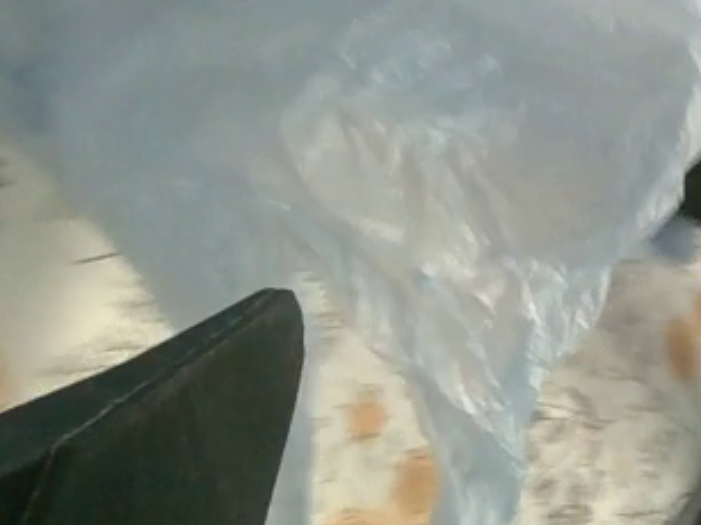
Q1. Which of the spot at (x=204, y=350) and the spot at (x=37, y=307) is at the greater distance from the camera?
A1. The spot at (x=37, y=307).

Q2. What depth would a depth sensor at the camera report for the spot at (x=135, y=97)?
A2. 0.301m.

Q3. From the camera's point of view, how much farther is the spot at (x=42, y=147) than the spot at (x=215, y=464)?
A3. 0.187m.

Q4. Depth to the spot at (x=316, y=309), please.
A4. 0.369m.

